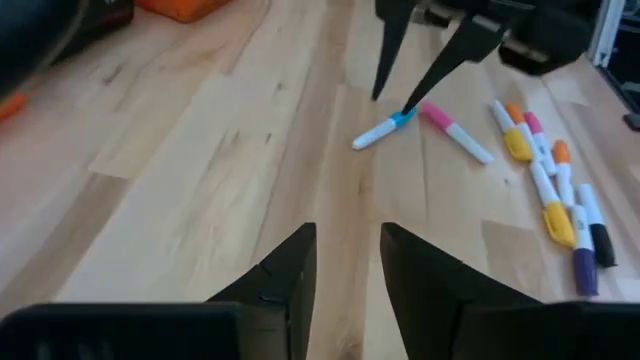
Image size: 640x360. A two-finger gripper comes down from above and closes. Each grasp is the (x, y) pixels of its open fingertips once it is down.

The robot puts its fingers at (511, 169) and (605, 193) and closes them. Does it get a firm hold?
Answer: Yes

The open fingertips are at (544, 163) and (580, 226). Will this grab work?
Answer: No

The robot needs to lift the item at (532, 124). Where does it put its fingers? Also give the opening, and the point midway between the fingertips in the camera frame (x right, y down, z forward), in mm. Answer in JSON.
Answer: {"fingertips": [[520, 176], [594, 190]], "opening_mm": 71, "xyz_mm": [216, 0, 293]}

